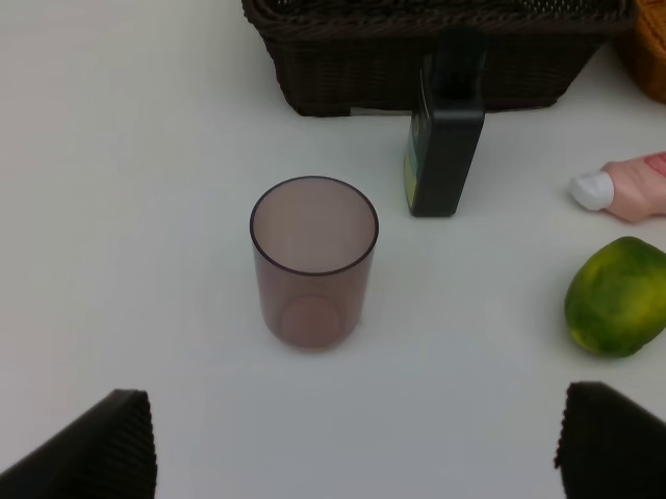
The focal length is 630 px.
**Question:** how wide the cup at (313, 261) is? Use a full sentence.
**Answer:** The width of the cup at (313, 261) is 7.0 cm.

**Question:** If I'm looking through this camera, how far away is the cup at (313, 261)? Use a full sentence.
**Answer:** In camera coordinates, the cup at (313, 261) has a depth of 40.5 cm.

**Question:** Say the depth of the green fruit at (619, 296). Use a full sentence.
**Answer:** The z-distance from the camera to the green fruit at (619, 296) is 39.5 cm.

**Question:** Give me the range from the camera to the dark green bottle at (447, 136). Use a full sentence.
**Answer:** Along the camera's viewing axis, the dark green bottle at (447, 136) is 42.9 cm out.

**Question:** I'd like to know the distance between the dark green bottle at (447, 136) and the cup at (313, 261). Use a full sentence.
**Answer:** As the crow flies, the dark green bottle at (447, 136) to the cup at (313, 261) is 12.6 cm.

